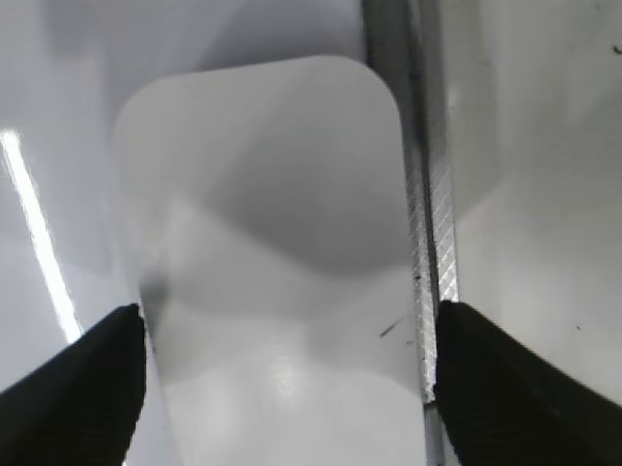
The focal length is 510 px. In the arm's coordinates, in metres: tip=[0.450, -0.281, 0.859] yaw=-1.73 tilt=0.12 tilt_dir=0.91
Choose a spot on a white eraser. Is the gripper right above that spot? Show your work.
White eraser: at (271, 207)
Spot straight below the gripper: (287, 336)
Gap right in the picture ≈ -0.003 m
Gap up in the picture ≈ 0.033 m
Picture right, in the arm's axes = (cos(yaw), sin(yaw)) = (cos(-1.73), sin(-1.73)) = (-0.159, -0.987)
Picture up, in the arm's axes = (-sin(yaw), cos(yaw)) = (0.987, -0.159)
Move = gap right × picture right + gap up × picture up = -0.003 × (-0.159, -0.987) + 0.033 × (0.987, -0.159) = (0.033, -0.002) m
Target = tip + move = (0.450, -0.281) + (0.033, -0.002) = (0.483, -0.283) m
Distance to move = √(0.033² + (-0.002)²) = 0.033 m
Lined up (within 0.02 m)? 0.033 ≥ 0.02, so no
